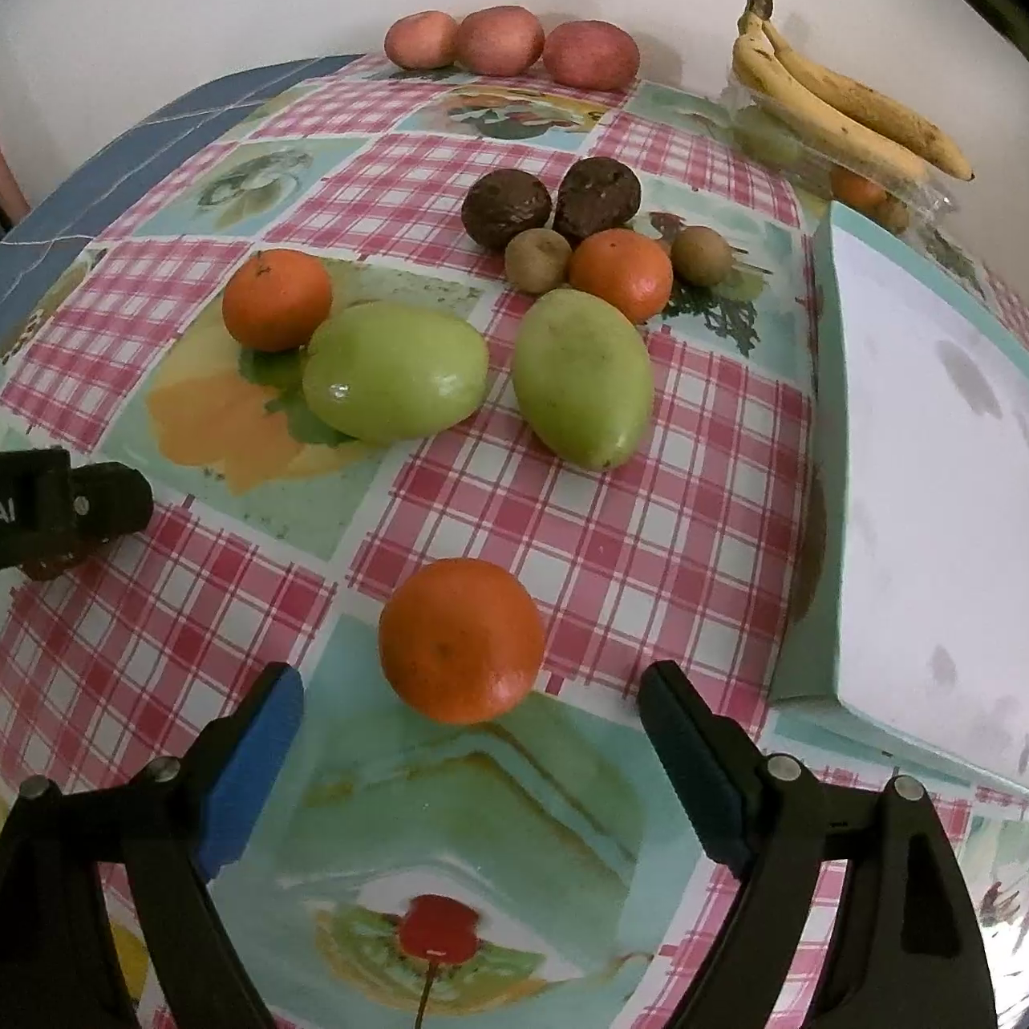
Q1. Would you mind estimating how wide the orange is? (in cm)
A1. Around 3.4 centimetres

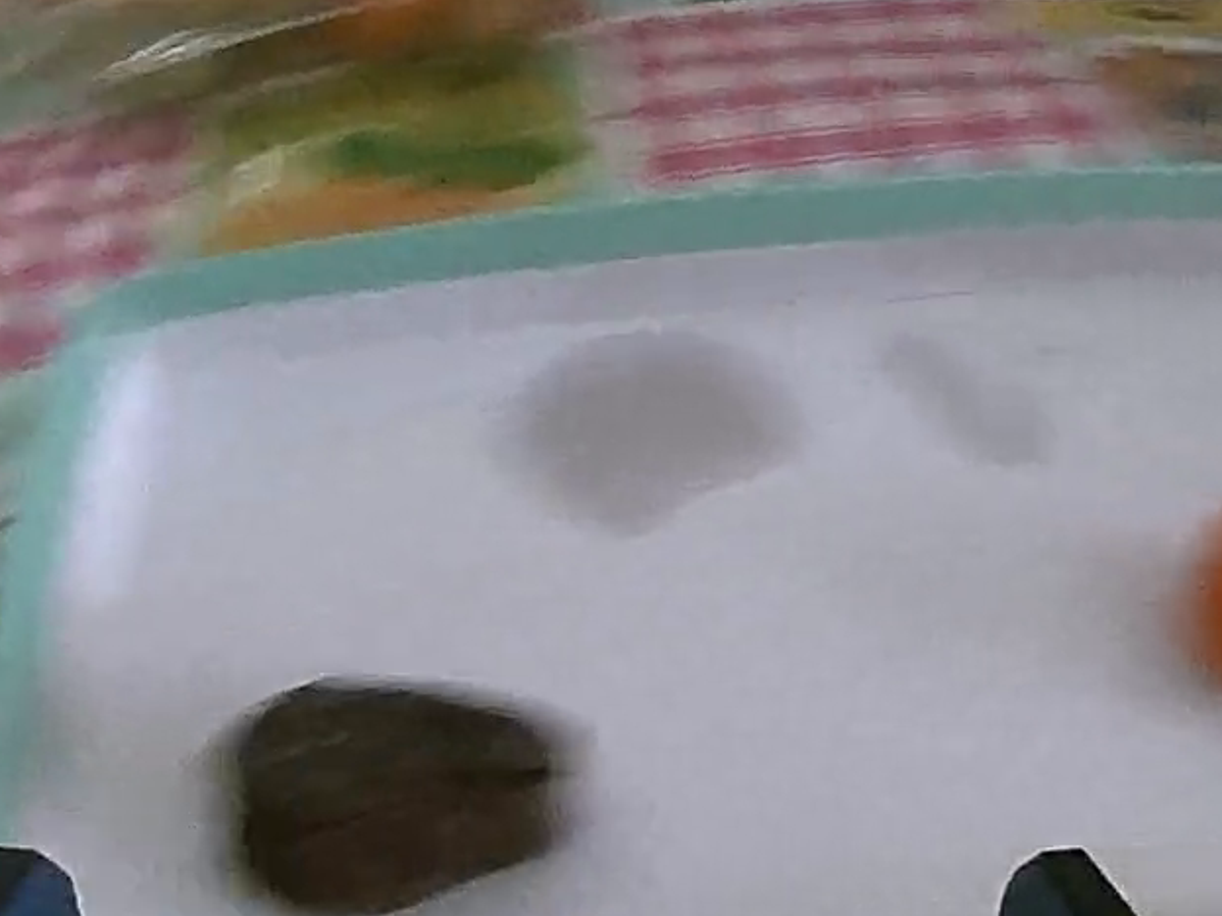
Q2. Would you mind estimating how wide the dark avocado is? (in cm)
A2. Around 3.4 centimetres

